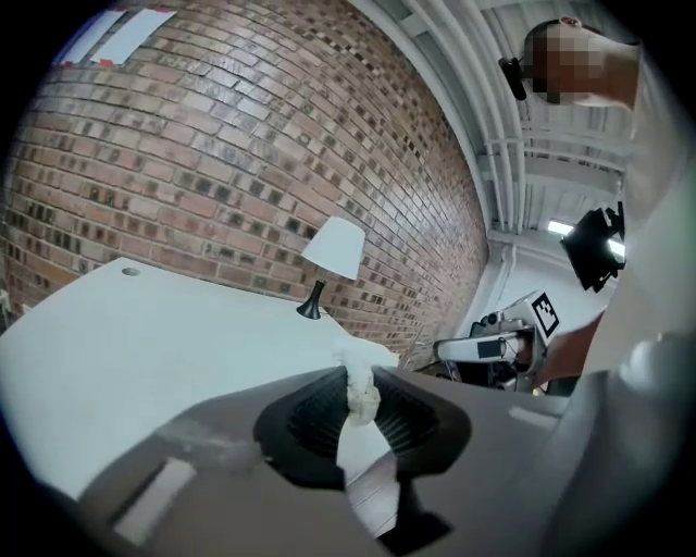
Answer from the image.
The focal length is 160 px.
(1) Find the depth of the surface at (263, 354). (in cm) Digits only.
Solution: 30.2
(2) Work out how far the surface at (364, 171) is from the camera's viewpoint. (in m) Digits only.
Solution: 0.661
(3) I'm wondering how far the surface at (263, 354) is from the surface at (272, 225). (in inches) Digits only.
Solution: 17.2
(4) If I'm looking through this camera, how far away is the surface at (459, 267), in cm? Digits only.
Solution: 171.7
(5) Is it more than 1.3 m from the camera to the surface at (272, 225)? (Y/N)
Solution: N.
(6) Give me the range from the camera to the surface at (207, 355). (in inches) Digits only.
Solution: 8.5
